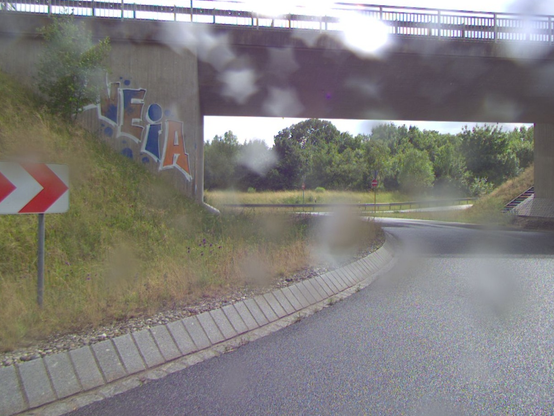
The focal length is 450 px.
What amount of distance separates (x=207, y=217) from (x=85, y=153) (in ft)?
10.8

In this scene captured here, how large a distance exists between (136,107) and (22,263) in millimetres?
8587

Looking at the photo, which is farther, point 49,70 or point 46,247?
point 49,70

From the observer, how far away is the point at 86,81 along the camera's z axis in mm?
12322

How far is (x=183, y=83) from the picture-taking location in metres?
14.4

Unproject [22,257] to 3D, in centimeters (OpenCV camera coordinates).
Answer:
(-375, 69, 659)

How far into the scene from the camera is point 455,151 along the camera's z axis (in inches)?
3026

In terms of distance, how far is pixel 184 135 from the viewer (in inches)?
570

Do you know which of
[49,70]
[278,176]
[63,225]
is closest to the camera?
[63,225]

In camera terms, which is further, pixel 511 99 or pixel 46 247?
pixel 511 99

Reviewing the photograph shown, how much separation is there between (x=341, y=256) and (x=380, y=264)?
110 cm

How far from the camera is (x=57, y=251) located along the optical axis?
7054 mm

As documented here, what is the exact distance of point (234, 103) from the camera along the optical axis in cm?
2107

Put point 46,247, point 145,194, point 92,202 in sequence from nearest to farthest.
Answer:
1. point 46,247
2. point 92,202
3. point 145,194

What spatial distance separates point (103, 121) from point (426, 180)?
60.4 meters

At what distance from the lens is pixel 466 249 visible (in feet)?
35.5

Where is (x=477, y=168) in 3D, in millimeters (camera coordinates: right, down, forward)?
(32531, -6197, 72614)

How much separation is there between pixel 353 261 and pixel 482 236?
8.21 m

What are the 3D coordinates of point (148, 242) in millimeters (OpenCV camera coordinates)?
(-2406, 613, 8413)

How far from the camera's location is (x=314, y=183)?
69910 millimetres

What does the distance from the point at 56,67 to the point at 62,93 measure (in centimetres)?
67

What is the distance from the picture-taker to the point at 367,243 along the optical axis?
9732 millimetres

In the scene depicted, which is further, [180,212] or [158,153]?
[158,153]
